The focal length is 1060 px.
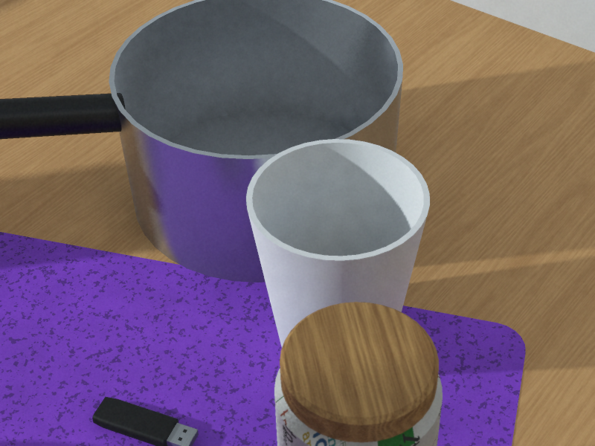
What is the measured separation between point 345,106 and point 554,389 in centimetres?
24.5

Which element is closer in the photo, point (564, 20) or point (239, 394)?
point (239, 394)

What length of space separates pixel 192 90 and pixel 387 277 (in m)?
0.256

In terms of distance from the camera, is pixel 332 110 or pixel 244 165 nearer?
pixel 244 165

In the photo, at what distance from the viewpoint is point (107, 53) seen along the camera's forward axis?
0.799 metres

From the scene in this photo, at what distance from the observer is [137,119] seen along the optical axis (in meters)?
0.667

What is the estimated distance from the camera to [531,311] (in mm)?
599

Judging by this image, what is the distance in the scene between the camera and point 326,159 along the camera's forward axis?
0.553 m

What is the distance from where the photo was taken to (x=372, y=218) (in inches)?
22.36

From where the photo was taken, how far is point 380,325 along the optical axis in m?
0.429

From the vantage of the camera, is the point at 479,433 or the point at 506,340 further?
the point at 506,340

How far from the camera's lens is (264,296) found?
0.611 m

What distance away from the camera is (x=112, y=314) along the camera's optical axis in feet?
1.978

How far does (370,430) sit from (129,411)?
0.607 feet

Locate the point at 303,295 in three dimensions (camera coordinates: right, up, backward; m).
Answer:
(0.003, -0.035, -0.512)

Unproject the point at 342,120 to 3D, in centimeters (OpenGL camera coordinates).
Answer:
(3.0, 7.0, -71.6)

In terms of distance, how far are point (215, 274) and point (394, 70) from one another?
0.525 ft
